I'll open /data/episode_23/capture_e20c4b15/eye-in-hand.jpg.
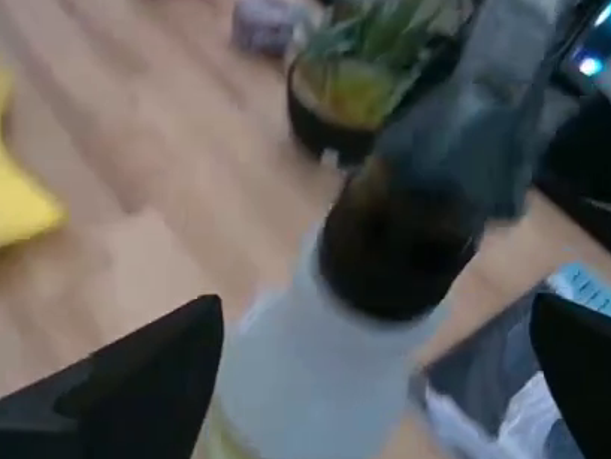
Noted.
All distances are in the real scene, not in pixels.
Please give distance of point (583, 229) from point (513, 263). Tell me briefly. Approximately 10.2 centimetres.
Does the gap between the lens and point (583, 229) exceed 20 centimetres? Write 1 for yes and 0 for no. 1
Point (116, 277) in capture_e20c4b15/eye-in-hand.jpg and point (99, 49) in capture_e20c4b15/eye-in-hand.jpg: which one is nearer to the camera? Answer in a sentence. Pretty sure it's point (116, 277) in capture_e20c4b15/eye-in-hand.jpg.
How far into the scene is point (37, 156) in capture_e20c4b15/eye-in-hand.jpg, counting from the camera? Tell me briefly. Estimated at 35.3 centimetres.
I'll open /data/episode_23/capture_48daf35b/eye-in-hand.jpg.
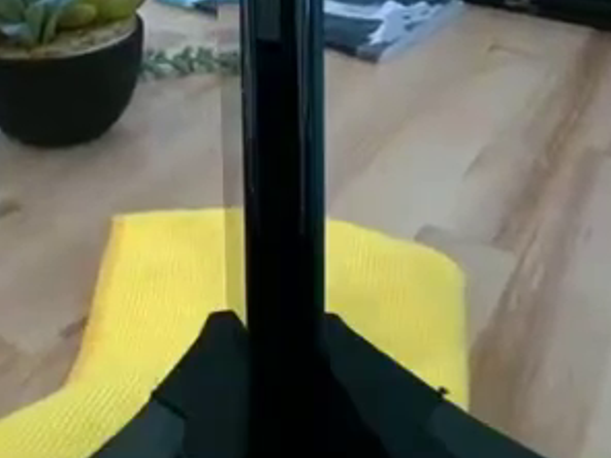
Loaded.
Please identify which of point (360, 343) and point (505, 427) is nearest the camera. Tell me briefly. Point (360, 343).
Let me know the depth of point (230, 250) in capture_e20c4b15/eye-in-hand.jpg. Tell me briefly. Around 33.8 centimetres.
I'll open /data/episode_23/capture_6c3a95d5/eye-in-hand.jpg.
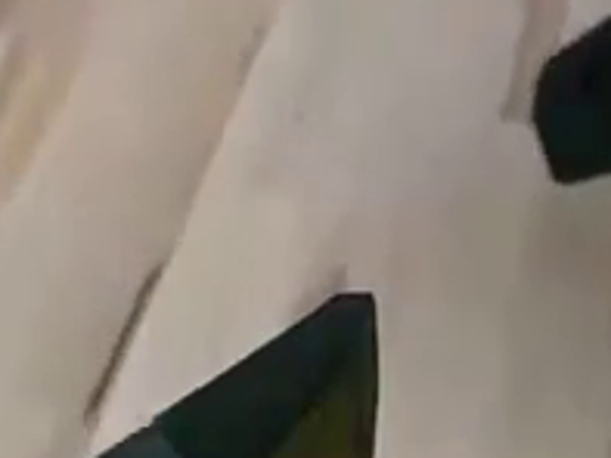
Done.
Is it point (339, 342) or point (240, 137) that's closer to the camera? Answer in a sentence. Point (339, 342) is closer.
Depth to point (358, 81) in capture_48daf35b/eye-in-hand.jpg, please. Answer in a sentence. The depth is 48.3 centimetres.
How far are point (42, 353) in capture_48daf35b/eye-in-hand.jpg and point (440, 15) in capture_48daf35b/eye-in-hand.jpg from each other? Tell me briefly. approx 47.1 centimetres
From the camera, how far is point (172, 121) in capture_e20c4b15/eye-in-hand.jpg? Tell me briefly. 40.3 centimetres from the camera.
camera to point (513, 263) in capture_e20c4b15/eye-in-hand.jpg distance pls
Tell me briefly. Roughly 38.5 centimetres.
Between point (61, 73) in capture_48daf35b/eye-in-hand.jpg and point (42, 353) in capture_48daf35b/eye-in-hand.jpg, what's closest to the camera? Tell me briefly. Looks like point (42, 353) in capture_48daf35b/eye-in-hand.jpg.
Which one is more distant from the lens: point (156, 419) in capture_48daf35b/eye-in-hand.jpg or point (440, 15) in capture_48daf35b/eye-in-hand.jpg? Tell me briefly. Point (440, 15) in capture_48daf35b/eye-in-hand.jpg, by depth.
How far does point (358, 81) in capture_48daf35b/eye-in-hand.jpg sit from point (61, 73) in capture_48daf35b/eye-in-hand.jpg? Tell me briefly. roughly 22.1 centimetres
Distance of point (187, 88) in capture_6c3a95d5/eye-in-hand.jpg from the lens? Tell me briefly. Roughly 29.2 centimetres from the viewpoint.
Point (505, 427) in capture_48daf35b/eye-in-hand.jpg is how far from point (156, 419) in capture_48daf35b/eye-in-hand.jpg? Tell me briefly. Estimated: 19.4 centimetres.
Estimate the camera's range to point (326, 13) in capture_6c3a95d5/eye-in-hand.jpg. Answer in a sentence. The depth is 31.1 centimetres.
